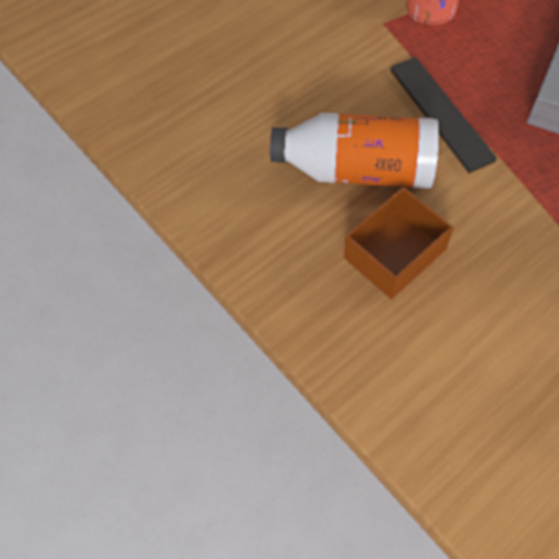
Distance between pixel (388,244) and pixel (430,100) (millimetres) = 163
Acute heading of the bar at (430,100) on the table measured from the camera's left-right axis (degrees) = 64
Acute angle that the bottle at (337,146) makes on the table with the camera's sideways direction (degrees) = 6
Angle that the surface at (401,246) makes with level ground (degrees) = 0
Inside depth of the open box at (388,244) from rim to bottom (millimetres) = 33
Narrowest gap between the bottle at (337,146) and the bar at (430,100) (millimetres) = 21
